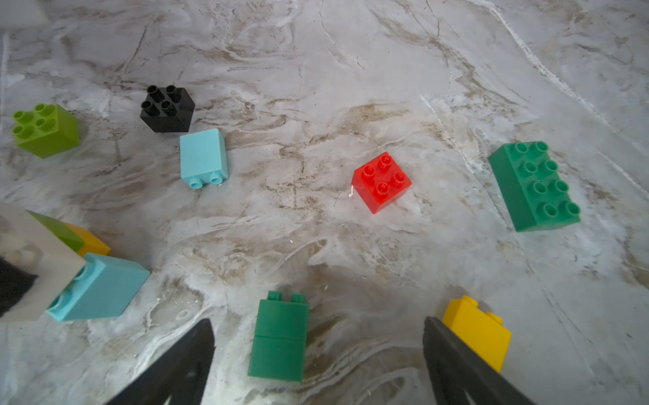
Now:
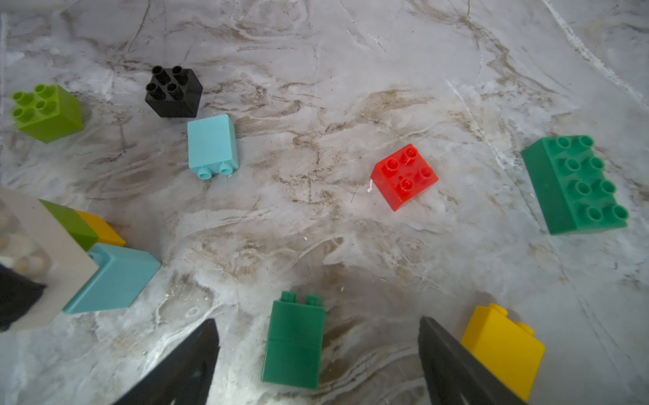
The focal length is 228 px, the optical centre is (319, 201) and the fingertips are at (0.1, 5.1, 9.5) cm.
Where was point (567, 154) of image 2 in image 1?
[526, 158]
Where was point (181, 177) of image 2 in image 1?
[173, 187]
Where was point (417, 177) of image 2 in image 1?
[392, 182]
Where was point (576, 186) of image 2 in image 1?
[534, 186]
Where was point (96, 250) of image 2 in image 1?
[87, 258]
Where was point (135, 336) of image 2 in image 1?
[126, 340]
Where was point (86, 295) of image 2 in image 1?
[78, 302]
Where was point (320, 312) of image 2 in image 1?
[305, 308]
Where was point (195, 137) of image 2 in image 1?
[187, 150]
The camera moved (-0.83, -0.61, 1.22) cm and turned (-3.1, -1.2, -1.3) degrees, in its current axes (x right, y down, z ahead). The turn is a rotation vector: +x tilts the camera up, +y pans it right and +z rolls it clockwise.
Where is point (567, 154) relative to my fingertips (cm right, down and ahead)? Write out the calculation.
Match in image 1: (526, 158)
Lens distortion: small
Without the rotation = (526, 158) rotated by (3.1, 1.2, 1.3) degrees = (538, 149)
Disparity in x = 538 - 567 = -29 px
Pixels from centre = 538 - 319 = 219 px
Depth = (focal length * move right - pixels from centre * move ahead) / disparity = (228 * (-0.83) - 219 * 1.22) / (-29) = (-189.24 - 267.18) / (-29) = -456.42 / (-29) = 15.7 cm
Right of the camera ~ 17.1 cm
Down from the camera ~ -3.0 cm
From the fingertips = (right, down, depth) - fingertips = (17.1, -3.0, 15.7) - (0.1, 5.1, 9.5) = (17.0, -8.1, 6.2) cm
Is that point where the fingertips would close? no
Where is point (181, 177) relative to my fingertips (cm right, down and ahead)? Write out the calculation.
Match in image 1: (173, 187)
Lens distortion: small
Without the rotation = (173, 187) rotated by (3.1, 1.2, 1.3) degrees = (179, 172)
Disparity in y = 172 - 177 = -5 px, too small to triangulate
Estimated depth ~ 17.9 cm
Right of the camera = (x - centre x) * depth / focal length = (181 - 319) * 17.9 / 228 = -10.8 cm
Down from the camera = (y - centre y) * depth / focal length = (177 - 201) * 17.9 / 228 = -1.9 cm
From the fingertips = (right, down, depth) - fingertips = (-10.8, -1.9, 17.9) - (0.1, 5.1, 9.5) = (-10.9, -7.0, 8.4) cm
Is that point where the fingertips would close? no
